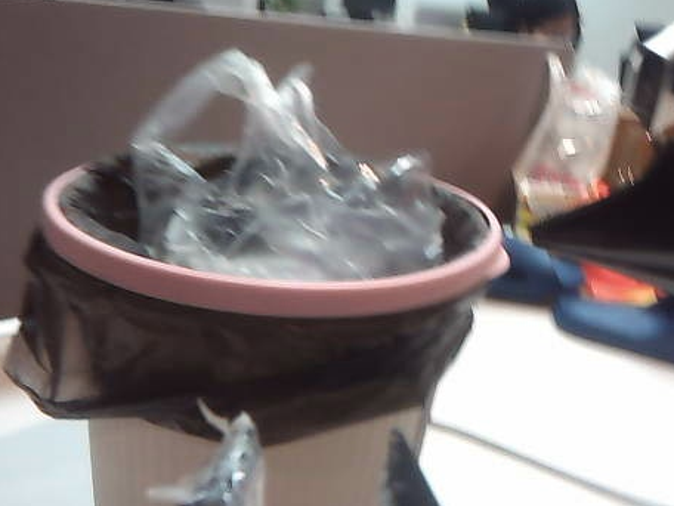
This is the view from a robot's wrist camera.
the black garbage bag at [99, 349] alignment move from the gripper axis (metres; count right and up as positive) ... [-0.13, -0.14]
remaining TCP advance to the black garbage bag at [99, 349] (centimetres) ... 17
